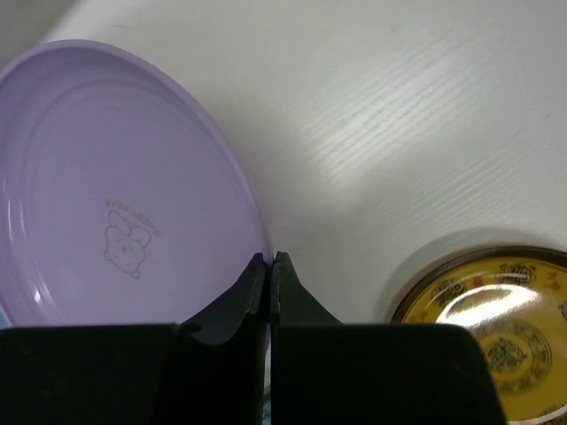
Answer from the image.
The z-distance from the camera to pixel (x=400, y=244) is 23.3 cm.
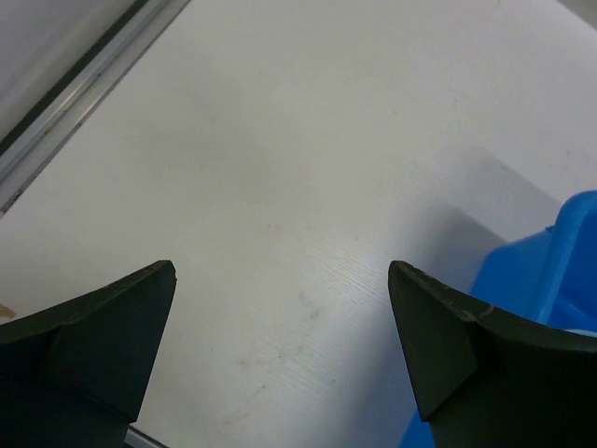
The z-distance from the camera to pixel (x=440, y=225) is 39.5 cm.
